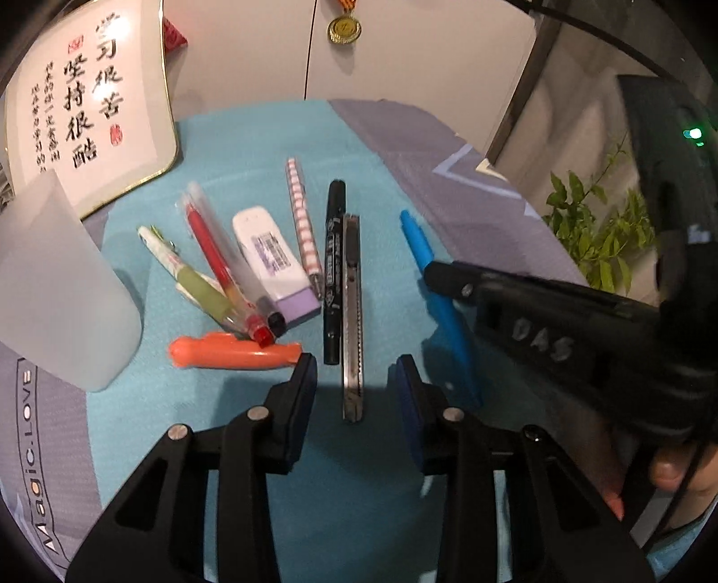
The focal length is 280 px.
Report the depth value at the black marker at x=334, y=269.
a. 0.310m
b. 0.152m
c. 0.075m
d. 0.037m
b
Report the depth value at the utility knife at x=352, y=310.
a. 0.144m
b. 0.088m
a
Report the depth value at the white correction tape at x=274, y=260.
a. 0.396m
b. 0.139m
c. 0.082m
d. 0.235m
b
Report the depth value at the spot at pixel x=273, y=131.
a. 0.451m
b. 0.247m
b
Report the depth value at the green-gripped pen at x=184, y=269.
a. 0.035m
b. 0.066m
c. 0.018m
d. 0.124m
d
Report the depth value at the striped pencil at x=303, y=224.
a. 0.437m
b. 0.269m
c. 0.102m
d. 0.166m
d
